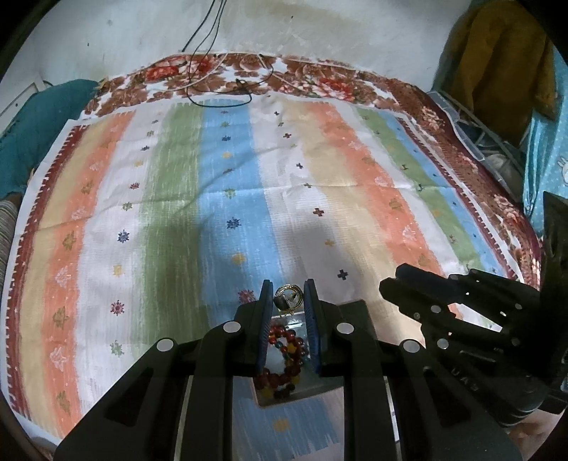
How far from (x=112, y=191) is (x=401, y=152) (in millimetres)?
754

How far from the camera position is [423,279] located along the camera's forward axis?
0.432 ft

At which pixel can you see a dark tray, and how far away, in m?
[351, 309], 0.225 m

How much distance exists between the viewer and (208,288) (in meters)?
0.266

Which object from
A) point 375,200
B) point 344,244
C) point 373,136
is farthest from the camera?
point 373,136

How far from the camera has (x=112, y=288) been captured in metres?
0.227

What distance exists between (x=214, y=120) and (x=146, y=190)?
259mm

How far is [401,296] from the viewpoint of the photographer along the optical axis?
0.129m

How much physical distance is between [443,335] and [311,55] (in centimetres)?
104.6

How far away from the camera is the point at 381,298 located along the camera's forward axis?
299 millimetres

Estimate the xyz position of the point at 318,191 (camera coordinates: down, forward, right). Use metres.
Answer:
(-0.078, 0.393, 0.056)

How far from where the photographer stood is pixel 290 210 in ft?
1.177

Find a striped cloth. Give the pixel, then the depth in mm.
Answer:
(230, 184), 366 mm

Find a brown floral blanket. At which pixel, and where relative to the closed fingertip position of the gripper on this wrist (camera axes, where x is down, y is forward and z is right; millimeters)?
[320,82], offset (-619, 556, 124)

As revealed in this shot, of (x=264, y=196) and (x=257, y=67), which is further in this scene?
(x=257, y=67)

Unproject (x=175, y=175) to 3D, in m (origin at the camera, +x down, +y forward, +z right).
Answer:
(-0.110, 0.359, -0.208)

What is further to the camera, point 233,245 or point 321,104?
point 321,104

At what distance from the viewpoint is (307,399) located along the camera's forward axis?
0.206 metres

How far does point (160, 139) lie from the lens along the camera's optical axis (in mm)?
403

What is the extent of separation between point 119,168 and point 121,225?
0.518 feet
